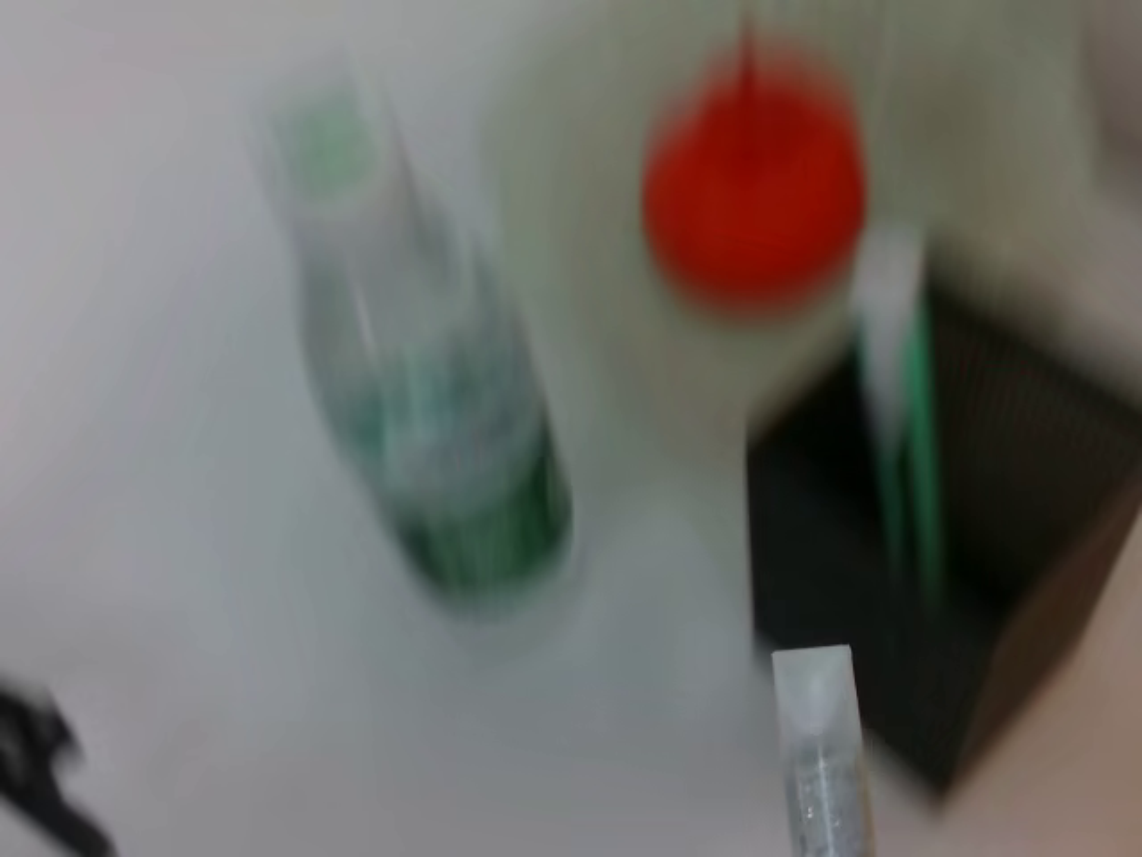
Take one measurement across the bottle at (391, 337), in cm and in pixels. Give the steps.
Actual span ≈ 5.4 cm
Edges: (307, 369), (507, 294)
Span in pixels = √((507 - 307)² + (369 - 294)²) = 214 px
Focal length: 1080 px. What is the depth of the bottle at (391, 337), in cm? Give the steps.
Depth = focal length × actual span / span in pixels = 1080 × 5.4 / 214 = 27.3 cm
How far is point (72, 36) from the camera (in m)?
0.593
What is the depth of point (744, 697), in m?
0.335
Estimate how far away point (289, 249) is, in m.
0.477
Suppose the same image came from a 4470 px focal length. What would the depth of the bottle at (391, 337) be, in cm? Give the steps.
Depth = focal length × actual span / span in pixels = 4470 × 5.4 / 214 = 112.8 cm
